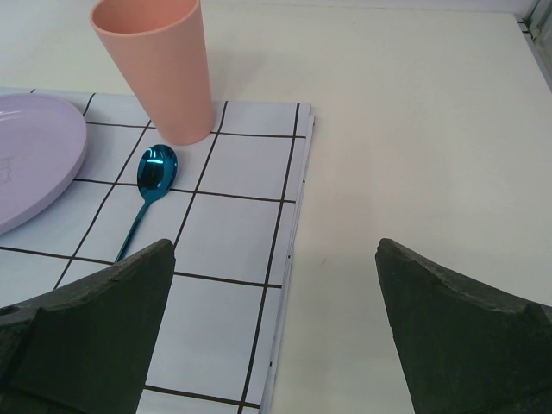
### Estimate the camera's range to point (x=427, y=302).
3.9 in

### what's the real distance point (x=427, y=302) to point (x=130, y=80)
11.3 in

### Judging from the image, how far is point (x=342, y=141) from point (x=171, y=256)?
10.0 in

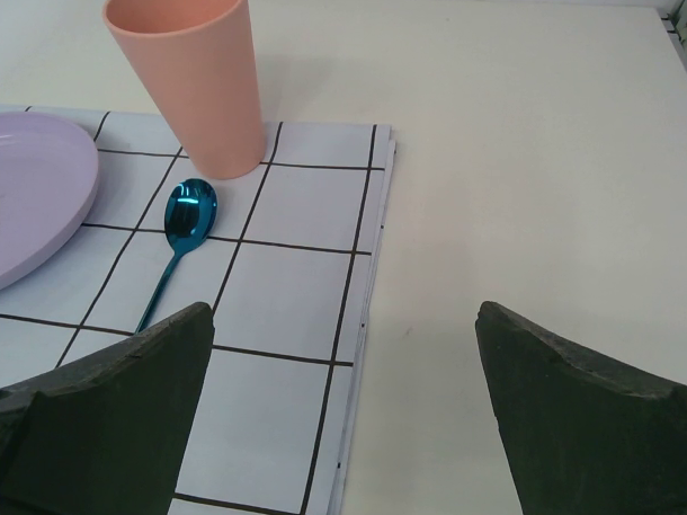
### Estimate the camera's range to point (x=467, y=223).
12.7 in

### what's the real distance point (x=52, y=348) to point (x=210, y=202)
5.4 in

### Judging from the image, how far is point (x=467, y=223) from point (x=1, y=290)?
13.1 in

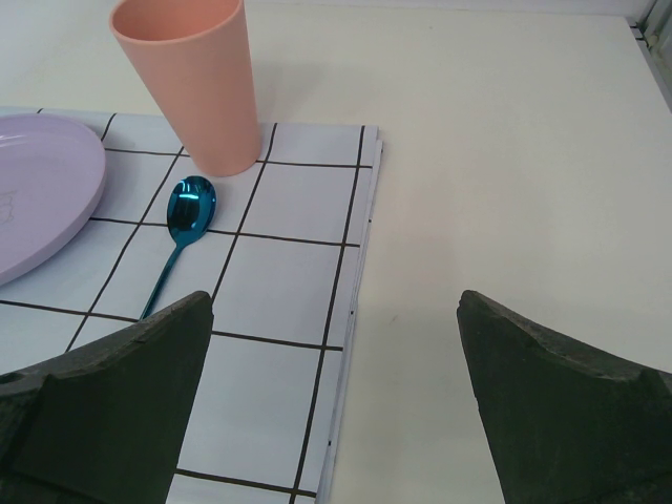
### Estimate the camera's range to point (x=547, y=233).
12.3 in

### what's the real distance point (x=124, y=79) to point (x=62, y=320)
12.0 in

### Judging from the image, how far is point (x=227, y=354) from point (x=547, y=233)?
9.8 in

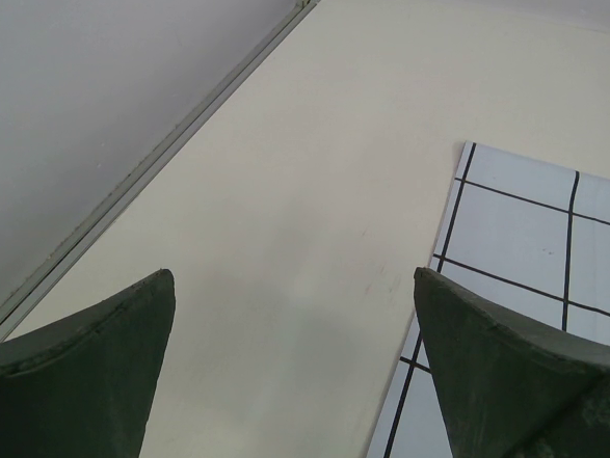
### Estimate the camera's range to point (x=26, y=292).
12.4 in

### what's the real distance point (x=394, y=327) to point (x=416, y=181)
5.2 in

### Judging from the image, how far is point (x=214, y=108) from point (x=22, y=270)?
9.1 in

